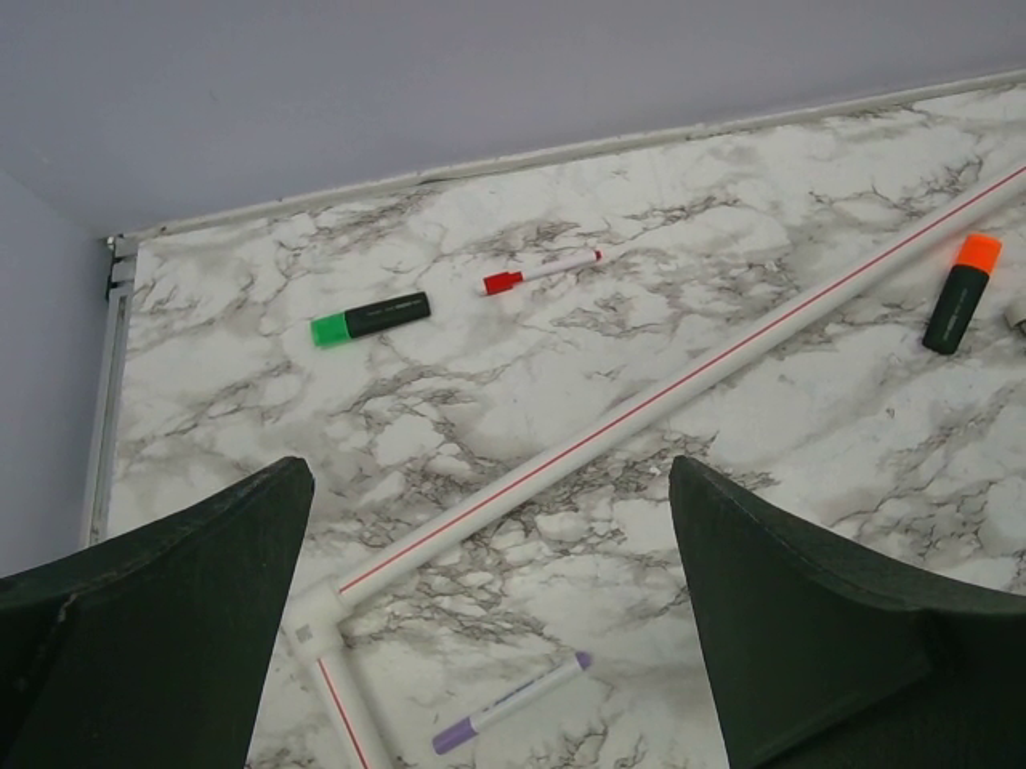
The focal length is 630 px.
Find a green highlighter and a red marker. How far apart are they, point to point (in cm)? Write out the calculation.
Green highlighter: pixel (372, 319), depth ≈ 54.5 cm
Red marker: pixel (500, 281), depth ≈ 54.6 cm
Gap across the image ≈ 11.6 cm
Depth gap = 54.6 - 54.5 = 0.1 cm
Distance = √(gap across the image² + depth gap²) = √(11.6² + 0.1²) = 11.6 cm
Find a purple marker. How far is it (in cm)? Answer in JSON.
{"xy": [465, 729], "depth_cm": 43.3}
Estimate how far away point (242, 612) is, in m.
0.112
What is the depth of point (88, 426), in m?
0.595
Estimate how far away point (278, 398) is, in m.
0.544
